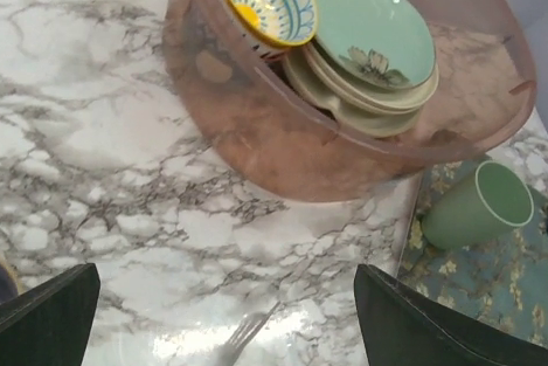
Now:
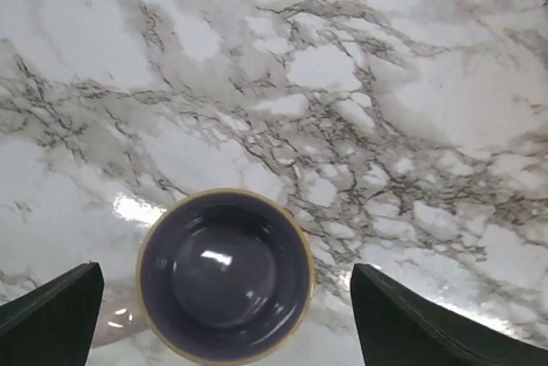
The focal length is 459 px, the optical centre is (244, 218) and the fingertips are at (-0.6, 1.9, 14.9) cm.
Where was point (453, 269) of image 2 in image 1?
[168, 254]
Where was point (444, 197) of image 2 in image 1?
[138, 204]
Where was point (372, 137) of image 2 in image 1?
[60, 181]
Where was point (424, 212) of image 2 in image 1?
[127, 221]
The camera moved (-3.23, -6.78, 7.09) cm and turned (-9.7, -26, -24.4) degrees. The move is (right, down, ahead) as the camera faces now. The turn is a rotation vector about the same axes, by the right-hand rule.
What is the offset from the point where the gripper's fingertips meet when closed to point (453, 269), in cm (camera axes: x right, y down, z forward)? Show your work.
In image 1: (168, 254)
Lens distortion: small
Without the rotation = (168, 254) rotated by (9.7, 26, 24.4) degrees = (383, 187)
Parallax in y = 187 - 269 = -82 px
Pixels from centre = 187 - 218 = -31 px
Depth = (focal length * move down - pixels from centre * move ahead) / parallax = (459 * (-6.78) - (-31) * 7.09) / (-82) = (-3112.02 - (-219.79)) / (-82) = -2892.23 / (-82) = 35.3 cm
Right of the camera = (x - centre x) * depth / focal length = (453 - 244) * 35.3 / 459 = 16.1 cm
Down from the camera = (y - centre y) * depth / focal length = (269 - 218) * 35.3 / 459 = 3.9 cm
Offset = (right, down, depth) - fingertips = (16.1, 3.9, 35.3) - (-0.6, 1.9, 14.9) = (16.7, 2.0, 20.4) cm
Between the fingers? no
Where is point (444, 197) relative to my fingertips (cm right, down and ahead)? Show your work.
In image 1: (138, 204)
Lens distortion: small
Without the rotation = (138, 204) rotated by (9.7, 26, 24.4) degrees = (377, 127)
Parallax in y = 127 - 197 = -70 px
Pixels from centre = 127 - 218 = -91 px
Depth = (focal length * move down - pixels from centre * move ahead) / parallax = (459 * (-6.78) - (-91) * 7.09) / (-70) = (-3112.02 - (-645.19)) / (-70) = -2466.83 / (-70) = 35.2 cm
Right of the camera = (x - centre x) * depth / focal length = (444 - 244) * 35.2 / 459 = 15.3 cm
Down from the camera = (y - centre y) * depth / focal length = (197 - 218) * 35.2 / 459 = -1.6 cm
Offset = (right, down, depth) - fingertips = (15.3, -1.6, 35.2) - (-0.6, 1.9, 14.9) = (15.9, -3.5, 20.3) cm
Between the fingers? no
